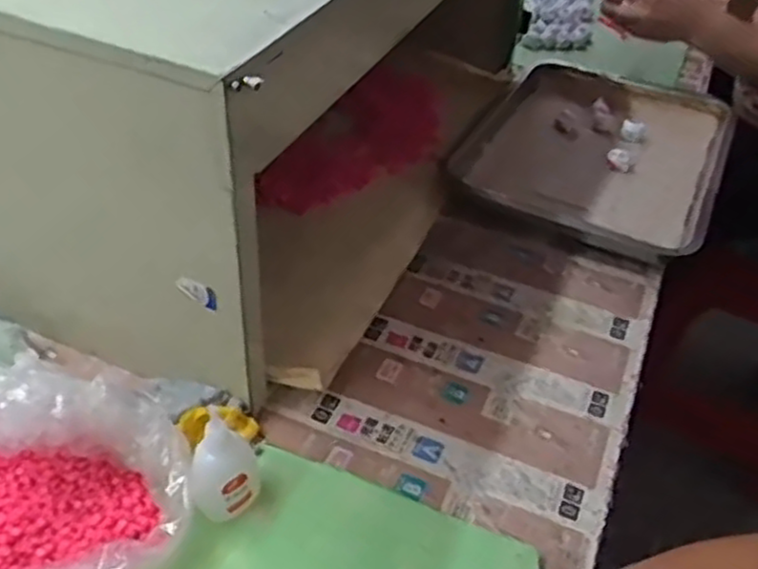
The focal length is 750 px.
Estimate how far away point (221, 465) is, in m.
0.457
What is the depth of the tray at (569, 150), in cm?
72.0
